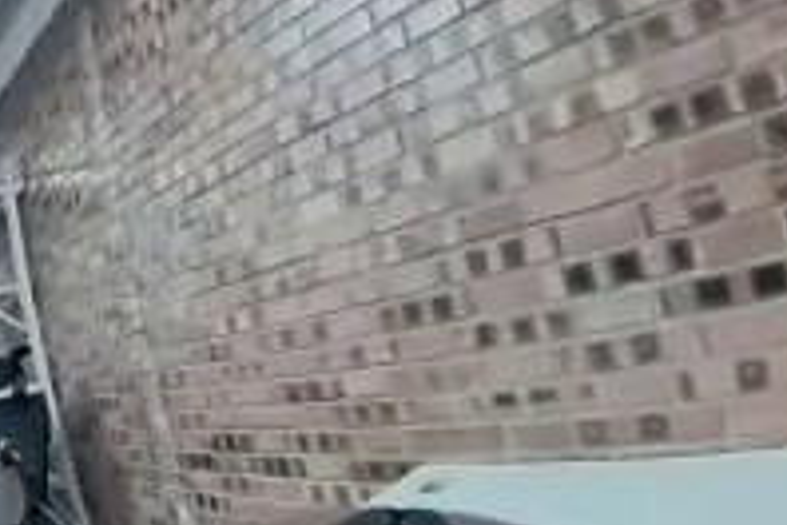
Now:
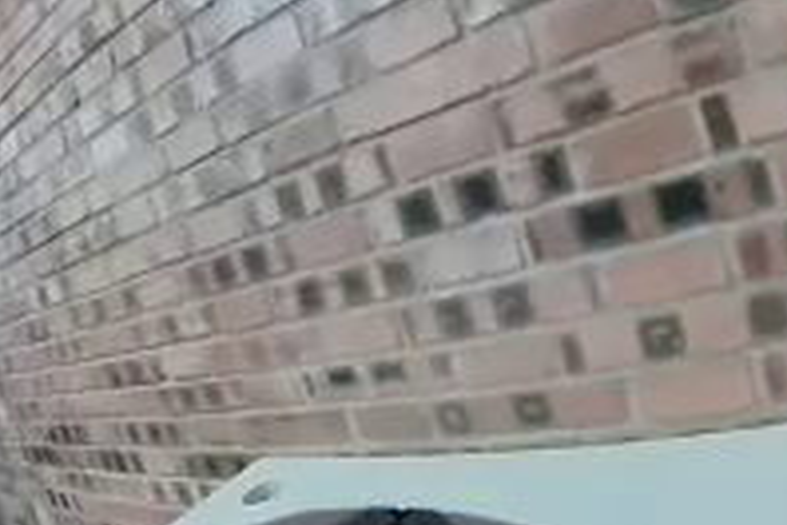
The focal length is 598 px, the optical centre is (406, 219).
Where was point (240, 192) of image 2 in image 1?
[435, 253]
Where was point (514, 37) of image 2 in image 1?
[658, 160]
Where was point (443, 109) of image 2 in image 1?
[603, 205]
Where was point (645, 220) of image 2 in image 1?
[744, 292]
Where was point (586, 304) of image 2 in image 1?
[699, 349]
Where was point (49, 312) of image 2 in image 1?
[235, 337]
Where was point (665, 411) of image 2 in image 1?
[752, 430]
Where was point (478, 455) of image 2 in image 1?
[608, 462]
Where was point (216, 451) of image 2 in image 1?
[382, 458]
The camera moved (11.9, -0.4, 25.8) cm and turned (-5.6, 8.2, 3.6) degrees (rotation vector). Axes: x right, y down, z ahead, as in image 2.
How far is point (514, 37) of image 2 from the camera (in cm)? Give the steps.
Match in image 1: (658, 160)
Lens distortion: too large to triangulate
Estimated depth ~ 55.2 cm
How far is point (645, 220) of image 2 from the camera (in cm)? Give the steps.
Match in image 1: (744, 292)
Lens distortion: too large to triangulate
Estimated depth ~ 52.5 cm
